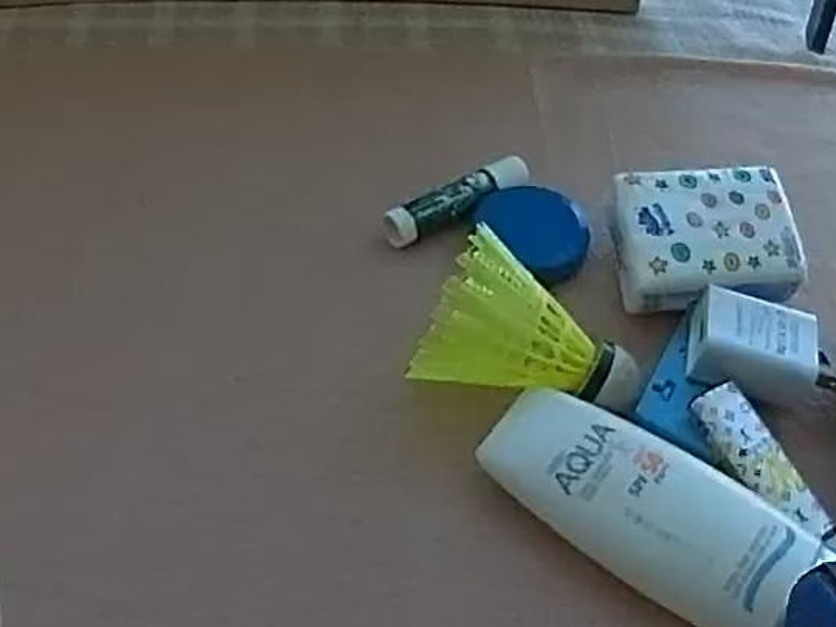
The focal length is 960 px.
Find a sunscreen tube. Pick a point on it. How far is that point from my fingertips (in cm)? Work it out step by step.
Where the fingertips would meet: at (392, 527), depth ≈ 13.1 cm
Sunscreen tube: at (650, 509), depth ≈ 28.7 cm
Ahead = object depth − fingertip depth = 28.7 − 13.1 = 15.6 cm
Right of the fingertips ≈ 8.1 cm
Down from the fingertips ≈ 3.8 cm
Distance = √(ahead² + right² + down²) = √(15.6² + 8.1² + 3.8²) = 18.0 cm
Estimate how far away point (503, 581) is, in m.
0.298
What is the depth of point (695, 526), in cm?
28.1
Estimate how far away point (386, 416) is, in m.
0.341
